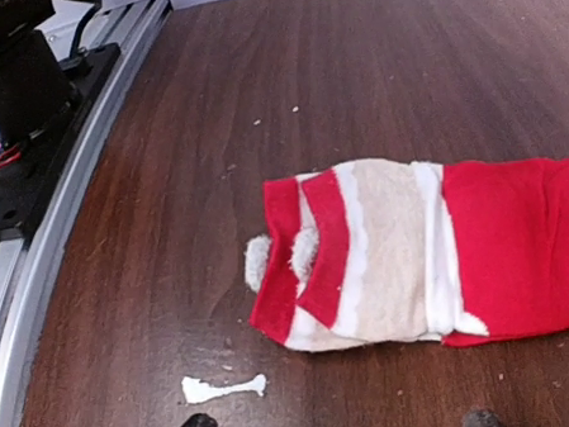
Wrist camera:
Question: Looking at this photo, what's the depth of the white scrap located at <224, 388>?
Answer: ~14.3 centimeters

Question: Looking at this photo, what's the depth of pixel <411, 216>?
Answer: ~15.5 centimeters

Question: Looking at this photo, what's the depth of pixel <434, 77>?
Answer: ~23.1 centimeters

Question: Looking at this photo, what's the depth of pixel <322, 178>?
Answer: ~17.6 centimeters

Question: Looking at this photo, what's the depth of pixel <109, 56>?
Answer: ~30.8 centimeters

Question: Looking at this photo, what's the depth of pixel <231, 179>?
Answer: ~21.0 centimeters

